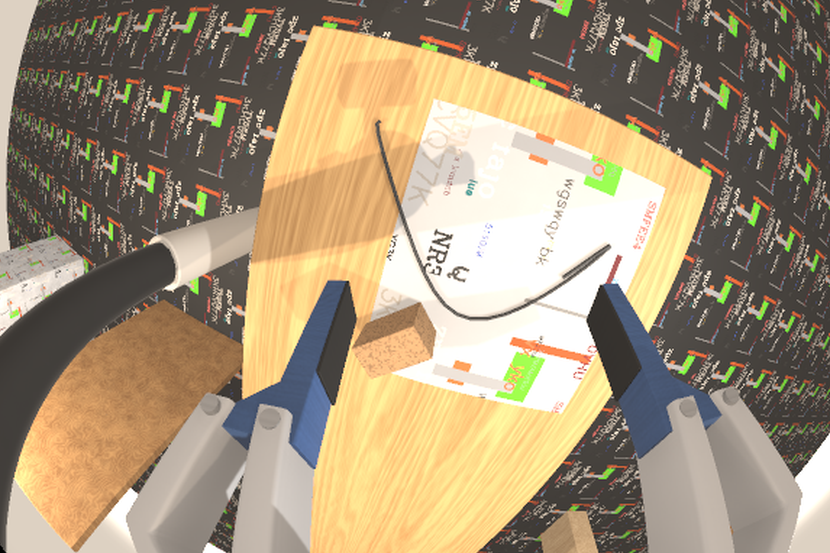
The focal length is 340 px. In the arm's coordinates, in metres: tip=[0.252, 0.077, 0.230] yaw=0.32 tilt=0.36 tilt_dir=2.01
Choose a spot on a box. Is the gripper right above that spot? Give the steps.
Box: at (396, 340)
Where the gripper would land: (465, 200)
Offset right in the picture ~ -0.068 m
Offset up in the picture ~ -0.143 m
Picture right, in the arm's axes = (cos(yaw), sin(yaw)) = (cos(0.32), sin(0.32)) = (0.949, 0.315)
Picture up, in the arm's axes = (-sin(yaw), cos(yaw)) = (-0.315, 0.949)
Move = offset right * picture right + offset up * picture up = -0.068 * (0.949, 0.315) + (-0.143) * (-0.315, 0.949) = (-0.019, -0.157) m
Target = tip + move = (0.252, 0.077) + (-0.019, -0.157) = (0.233, -0.080) m
Length of the move = sqrt((-0.019)**2 + (-0.157)**2) = 0.158 m
Lined up (within 0.02 m)? 0.158 >= 0.02, so no
